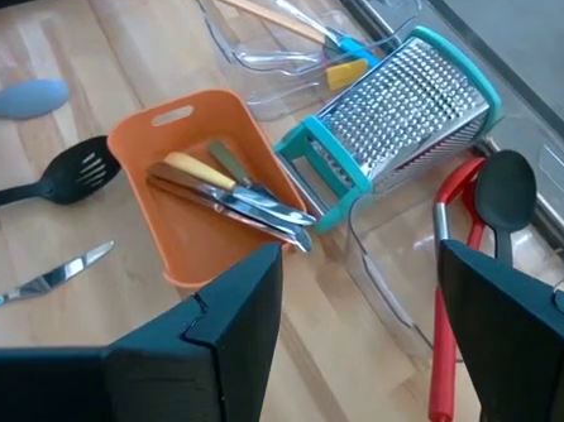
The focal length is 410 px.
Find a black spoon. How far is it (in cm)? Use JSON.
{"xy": [502, 195], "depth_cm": 45.9}
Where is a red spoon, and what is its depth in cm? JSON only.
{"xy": [443, 358], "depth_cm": 30.4}
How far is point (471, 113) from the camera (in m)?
0.456
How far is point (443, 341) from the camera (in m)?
0.314
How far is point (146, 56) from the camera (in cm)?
57.0
